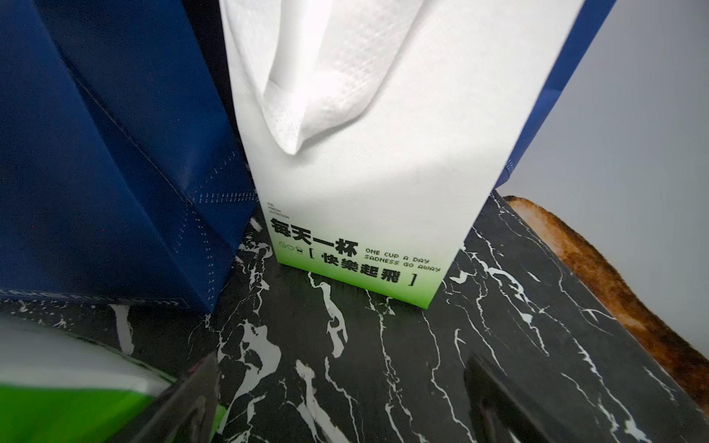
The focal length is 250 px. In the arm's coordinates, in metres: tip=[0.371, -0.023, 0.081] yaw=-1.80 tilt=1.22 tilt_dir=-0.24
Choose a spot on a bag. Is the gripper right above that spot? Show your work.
Bag: pixel (129, 197)
Going straight down, the gripper lands at: (341, 403)
Offset right in the picture ~ -0.093 m
Offset up in the picture ~ 0.050 m
Picture right, in the arm's axes = (cos(yaw), sin(yaw)) = (cos(-1.80), sin(-1.80)) = (-0.227, -0.974)
Picture up, in the arm's axes = (-sin(yaw), cos(yaw)) = (0.974, -0.227)
Move = offset right * picture right + offset up * picture up = -0.093 * (-0.227, -0.974) + 0.050 * (0.974, -0.227) = (0.070, 0.079) m
New position = tip + move = (0.371, -0.023) + (0.070, 0.079) = (0.441, 0.056) m
Distance to move = sqrt(0.070**2 + 0.079**2) = 0.106 m
Lined up (within 0.02 m)? 0.106 >= 0.02, so no
